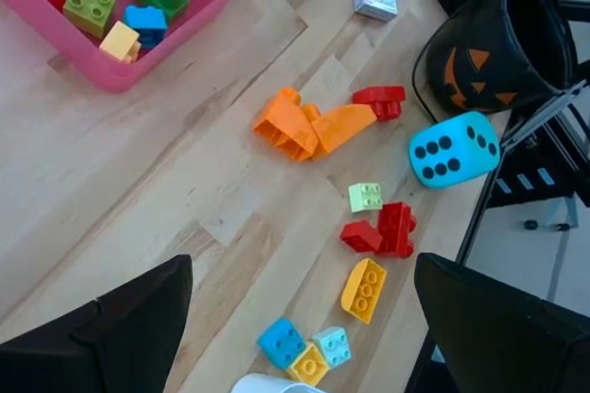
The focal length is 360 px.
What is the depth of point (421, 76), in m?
0.536
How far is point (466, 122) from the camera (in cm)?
44.0
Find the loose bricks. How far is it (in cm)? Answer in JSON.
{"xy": [367, 288], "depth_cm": 39.5}
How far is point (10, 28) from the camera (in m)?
0.290
